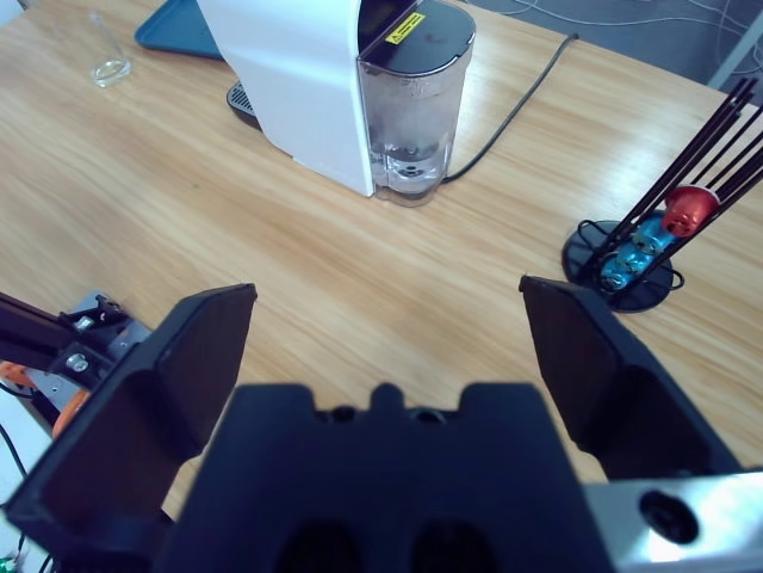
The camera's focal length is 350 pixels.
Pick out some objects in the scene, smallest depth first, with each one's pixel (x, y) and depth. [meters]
- red coffee capsule: [688, 208]; 0.251 m
- blue coffee capsule: [650, 238]; 0.283 m
- white coffee machine: [363, 94]; 0.312 m
- blue coffee capsule: [630, 257]; 0.313 m
- blue coffee capsule: [613, 276]; 0.339 m
- black capsule holder: [594, 242]; 0.384 m
- blue tray: [178, 25]; 0.602 m
- clear glass cup: [87, 38]; 0.611 m

